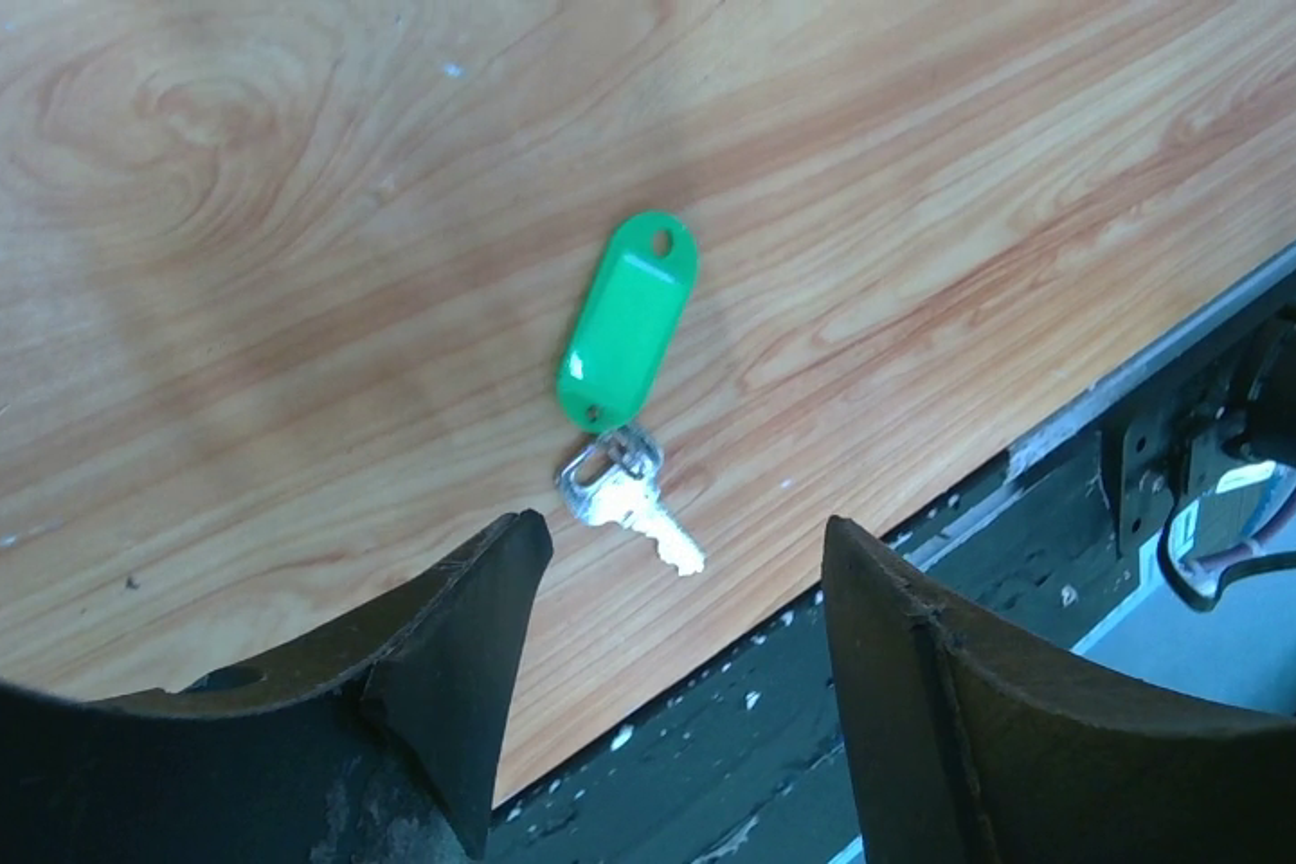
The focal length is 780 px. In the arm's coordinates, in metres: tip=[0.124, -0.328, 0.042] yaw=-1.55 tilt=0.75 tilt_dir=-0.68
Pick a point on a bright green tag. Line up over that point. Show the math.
Bright green tag: pixel (625, 324)
Going straight down, the gripper lands at: (597, 473)
Error right in the picture ~ 0.006 m
Error up in the picture ~ 0.034 m
Picture right, in the arm's axes = (cos(yaw), sin(yaw)) = (cos(-1.55), sin(-1.55)) = (0.021, -1.000)
Picture up, in the arm's axes = (-sin(yaw), cos(yaw)) = (1.000, 0.021)
Move = error right * picture right + error up * picture up = 0.006 * (0.021, -1.000) + 0.034 * (1.000, 0.021) = (0.034, -0.005) m
New position = tip + move = (0.124, -0.328) + (0.034, -0.005) = (0.158, -0.333) m
Length of the move = sqrt(0.034**2 + (-0.005)**2) = 0.034 m
Lined up before the move (within 0.02 m)? 0.034 >= 0.02, so no
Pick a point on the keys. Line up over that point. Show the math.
Keys: pixel (629, 499)
Going straight down, the gripper lands at: (597, 473)
Error right in the picture ~ 0.009 m
Error up in the picture ~ -0.008 m
Picture right, in the arm's axes = (cos(yaw), sin(yaw)) = (cos(-1.55), sin(-1.55)) = (0.021, -1.000)
Picture up, in the arm's axes = (-sin(yaw), cos(yaw)) = (1.000, 0.021)
Move = error right * picture right + error up * picture up = 0.009 * (0.021, -1.000) + (-0.008) * (1.000, 0.021) = (-0.008, -0.009) m
New position = tip + move = (0.124, -0.328) + (-0.008, -0.009) = (0.116, -0.337) m
Length of the move = sqrt((-0.008)**2 + (-0.009)**2) = 0.012 m
Lined up before the move (within 0.02 m)? 0.012 < 0.02, so yes
